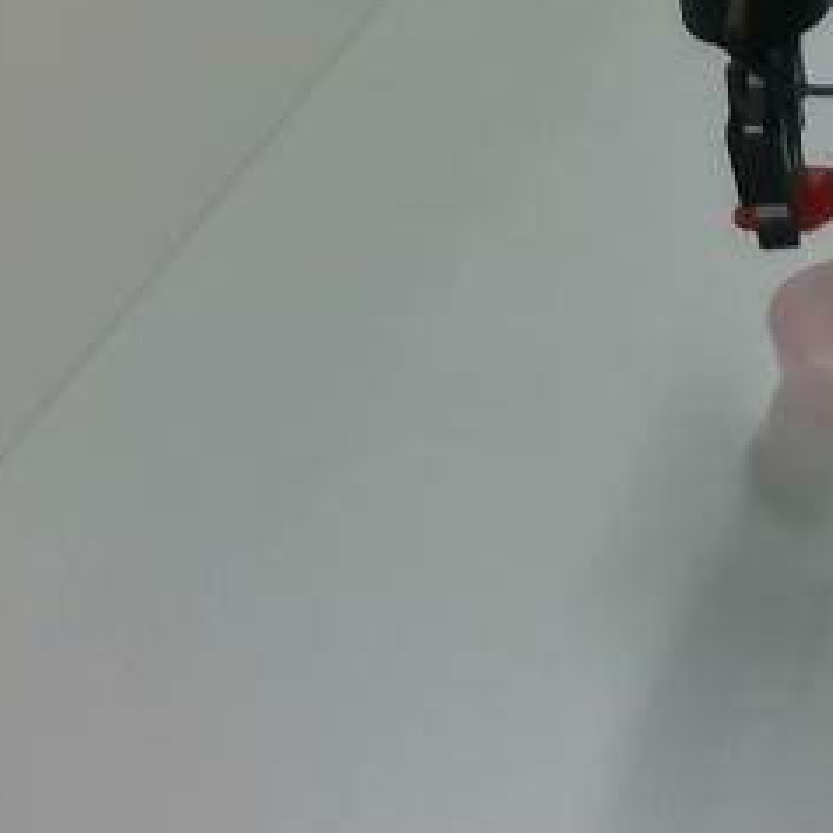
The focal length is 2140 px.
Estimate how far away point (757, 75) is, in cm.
102.9
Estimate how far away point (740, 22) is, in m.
1.01
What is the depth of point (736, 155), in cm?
102.8
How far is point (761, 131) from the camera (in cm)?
101.5
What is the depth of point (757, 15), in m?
1.01
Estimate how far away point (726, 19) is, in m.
1.01
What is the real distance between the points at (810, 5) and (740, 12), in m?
0.03
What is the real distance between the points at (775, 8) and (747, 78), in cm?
4.1
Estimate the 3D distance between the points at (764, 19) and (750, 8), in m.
0.009
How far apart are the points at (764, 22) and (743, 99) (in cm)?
4.1
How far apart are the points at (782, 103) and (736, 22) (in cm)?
5.3
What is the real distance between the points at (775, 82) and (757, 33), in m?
0.03
